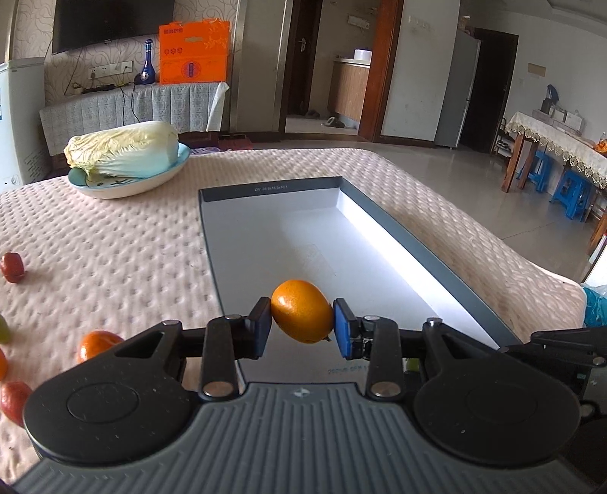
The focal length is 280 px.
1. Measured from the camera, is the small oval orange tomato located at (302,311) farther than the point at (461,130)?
no
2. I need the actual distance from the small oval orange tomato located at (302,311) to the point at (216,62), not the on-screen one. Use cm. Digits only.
166.3
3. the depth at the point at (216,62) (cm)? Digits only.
134.0
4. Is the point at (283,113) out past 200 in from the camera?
no
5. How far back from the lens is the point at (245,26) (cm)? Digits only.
157.0
